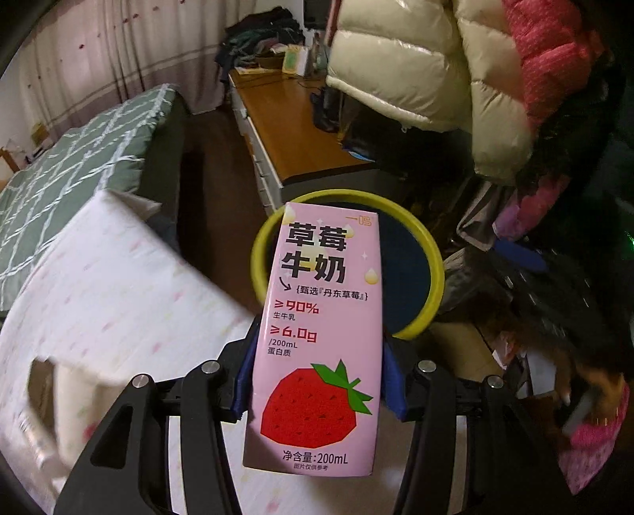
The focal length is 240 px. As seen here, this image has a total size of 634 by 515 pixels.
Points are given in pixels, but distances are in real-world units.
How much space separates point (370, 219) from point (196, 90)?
2.815 metres

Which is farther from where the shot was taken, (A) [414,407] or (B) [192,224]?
(B) [192,224]

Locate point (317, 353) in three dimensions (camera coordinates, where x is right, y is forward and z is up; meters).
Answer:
(0.001, 0.083, -0.033)

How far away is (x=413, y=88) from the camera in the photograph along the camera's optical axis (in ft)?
0.842

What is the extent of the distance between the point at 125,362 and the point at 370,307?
0.682 feet

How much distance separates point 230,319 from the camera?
0.184 meters

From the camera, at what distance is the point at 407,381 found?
0.231ft

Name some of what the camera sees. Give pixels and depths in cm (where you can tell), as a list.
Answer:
- blurred paper cup (79, 400)
- yellow-rimmed dark bin (430, 269): 28.9 cm
- pink strawberry milk carton (321, 337): 8.6 cm
- wooden desk (293, 123): 73.8 cm
- white dotted cloth (107, 285): 18.4 cm

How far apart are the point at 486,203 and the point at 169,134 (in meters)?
1.411

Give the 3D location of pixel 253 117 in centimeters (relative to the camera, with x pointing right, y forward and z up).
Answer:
(-23.1, 78.1, 54.1)

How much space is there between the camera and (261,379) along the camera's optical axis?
77mm

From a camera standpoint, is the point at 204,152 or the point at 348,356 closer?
the point at 348,356

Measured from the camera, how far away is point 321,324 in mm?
89

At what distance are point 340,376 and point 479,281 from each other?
20.54 inches

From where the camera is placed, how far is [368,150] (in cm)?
60.1

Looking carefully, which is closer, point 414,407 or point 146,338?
point 414,407

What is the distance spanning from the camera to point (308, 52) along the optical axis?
103.8 centimetres

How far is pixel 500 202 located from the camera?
0.301 m
